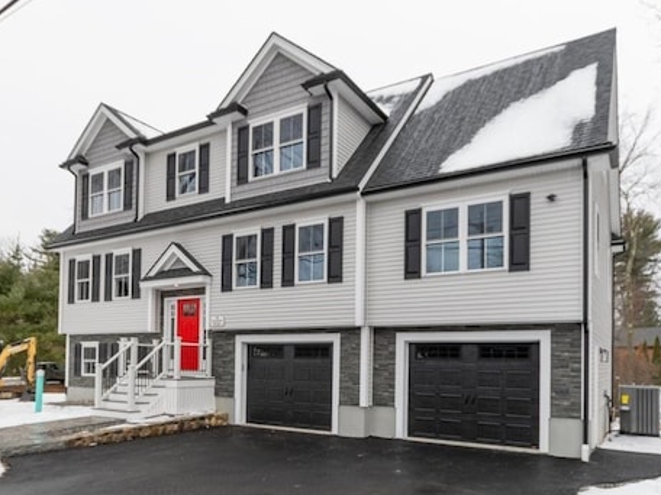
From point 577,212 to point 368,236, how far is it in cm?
425

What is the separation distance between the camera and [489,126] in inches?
486

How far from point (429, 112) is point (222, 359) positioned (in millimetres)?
8395

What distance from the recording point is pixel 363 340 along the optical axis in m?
12.0

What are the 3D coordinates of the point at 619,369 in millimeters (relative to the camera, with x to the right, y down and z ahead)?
(13638, 5820, 26315)

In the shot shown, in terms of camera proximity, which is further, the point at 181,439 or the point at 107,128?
the point at 107,128

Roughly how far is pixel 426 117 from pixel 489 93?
1.56 metres

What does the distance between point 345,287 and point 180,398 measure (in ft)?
16.7

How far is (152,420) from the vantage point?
481 inches

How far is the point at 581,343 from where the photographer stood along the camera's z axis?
32.8 ft

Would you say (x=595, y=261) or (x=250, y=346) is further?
(x=250, y=346)

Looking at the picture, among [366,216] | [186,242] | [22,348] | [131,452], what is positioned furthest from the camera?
[22,348]

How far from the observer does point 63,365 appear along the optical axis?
26.2 m

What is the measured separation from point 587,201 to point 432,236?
9.74 ft

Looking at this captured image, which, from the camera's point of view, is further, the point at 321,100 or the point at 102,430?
the point at 321,100

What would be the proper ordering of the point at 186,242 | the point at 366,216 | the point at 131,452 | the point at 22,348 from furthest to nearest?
the point at 22,348 → the point at 186,242 → the point at 366,216 → the point at 131,452

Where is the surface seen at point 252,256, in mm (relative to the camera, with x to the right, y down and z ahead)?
(-2008, 246, 13892)

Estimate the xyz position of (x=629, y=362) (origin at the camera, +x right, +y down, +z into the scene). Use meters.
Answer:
(13.77, 5.34, 25.72)

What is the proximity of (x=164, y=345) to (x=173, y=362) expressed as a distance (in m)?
1.02

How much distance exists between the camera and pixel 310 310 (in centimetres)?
1265

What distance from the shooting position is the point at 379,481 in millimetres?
7957

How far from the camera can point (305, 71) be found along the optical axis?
13.5 m

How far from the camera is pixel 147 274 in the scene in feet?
51.1
